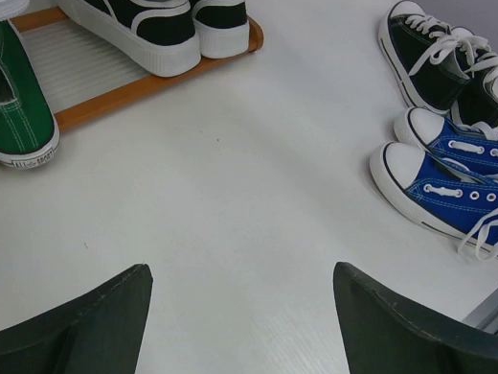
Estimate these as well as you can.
### How far does the hand have to reach forward to get level with the blue shoe at column 487, row 212? No need to be exact.
21 cm

### How far must I translate sideways so my jaws align with the blue shoe at column 487, row 212? No need to be exact.
right 29 cm

